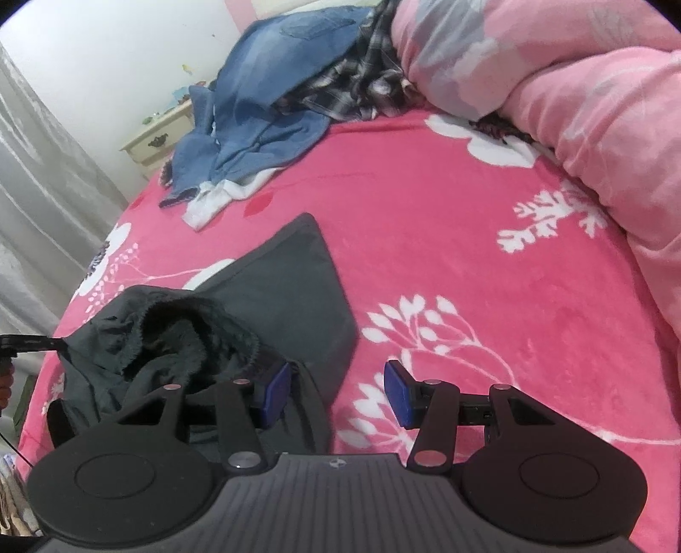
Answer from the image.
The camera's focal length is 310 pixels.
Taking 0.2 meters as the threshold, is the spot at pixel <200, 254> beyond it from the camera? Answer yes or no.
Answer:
Yes.
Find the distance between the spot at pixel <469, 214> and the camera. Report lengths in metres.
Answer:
0.274
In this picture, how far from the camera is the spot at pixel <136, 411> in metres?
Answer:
0.069
